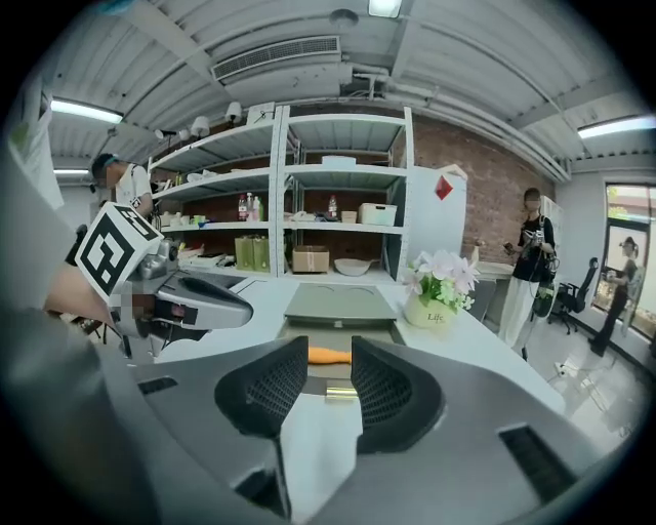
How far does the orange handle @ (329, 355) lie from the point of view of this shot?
23.2 cm

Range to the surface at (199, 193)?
143.8 cm

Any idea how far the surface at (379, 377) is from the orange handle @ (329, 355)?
18.6 cm

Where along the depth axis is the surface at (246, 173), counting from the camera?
104.4 cm

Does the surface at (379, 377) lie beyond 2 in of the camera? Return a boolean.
True

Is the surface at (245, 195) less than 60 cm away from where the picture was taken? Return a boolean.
False

